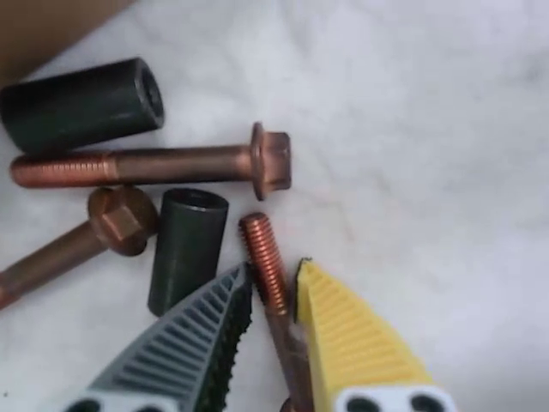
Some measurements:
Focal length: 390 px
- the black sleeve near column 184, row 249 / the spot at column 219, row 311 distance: 19 mm
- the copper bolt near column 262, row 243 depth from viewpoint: 113 mm
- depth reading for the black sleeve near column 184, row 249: 102 mm
